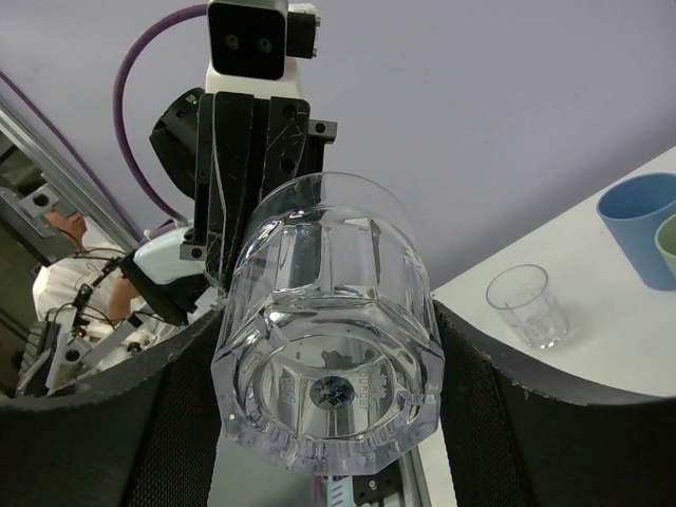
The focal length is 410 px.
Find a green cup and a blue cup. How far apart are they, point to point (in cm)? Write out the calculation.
Green cup: at (665, 237), depth ≈ 42.0 cm
Blue cup: at (637, 205), depth ≈ 51.5 cm
Difference across the image ≈ 6.0 cm
Depth difference = 51.5 - 42.0 = 9.5 cm
Straight-line distance = √(difference across the image² + depth difference²) = √(6.0² + 9.5²) = 11.2 cm
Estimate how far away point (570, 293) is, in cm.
59.5
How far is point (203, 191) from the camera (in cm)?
23.5
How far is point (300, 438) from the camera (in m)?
0.113
